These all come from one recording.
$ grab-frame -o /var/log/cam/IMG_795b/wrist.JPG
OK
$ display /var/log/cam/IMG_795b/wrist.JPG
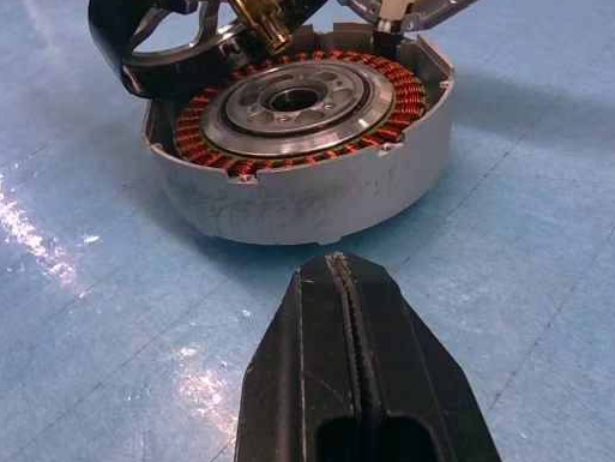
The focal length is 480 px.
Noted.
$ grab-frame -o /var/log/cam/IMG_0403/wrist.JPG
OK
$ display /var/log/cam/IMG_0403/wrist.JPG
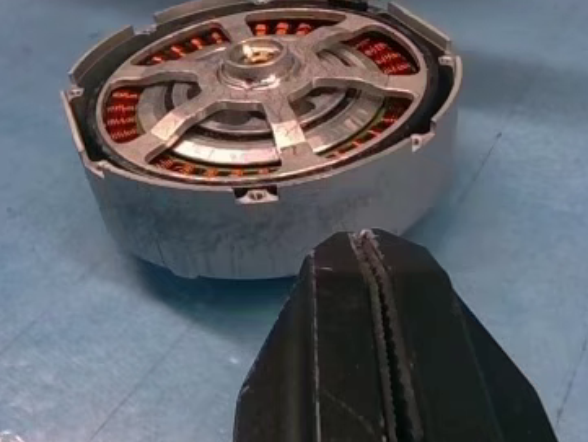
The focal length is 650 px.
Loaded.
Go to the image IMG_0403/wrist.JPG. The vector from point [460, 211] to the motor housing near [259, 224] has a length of 64 mm.
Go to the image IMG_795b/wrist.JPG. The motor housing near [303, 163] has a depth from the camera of 122 mm.
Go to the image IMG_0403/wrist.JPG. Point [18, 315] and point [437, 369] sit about 120 mm from each other.
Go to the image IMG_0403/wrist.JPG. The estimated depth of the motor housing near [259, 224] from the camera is 135 mm.
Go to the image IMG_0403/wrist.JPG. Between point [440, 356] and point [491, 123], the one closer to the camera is point [440, 356].
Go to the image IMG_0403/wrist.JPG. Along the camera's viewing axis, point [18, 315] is 156 mm out.
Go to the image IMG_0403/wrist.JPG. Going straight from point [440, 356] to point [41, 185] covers 155 mm.
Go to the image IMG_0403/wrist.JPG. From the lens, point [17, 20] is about 281 mm away.
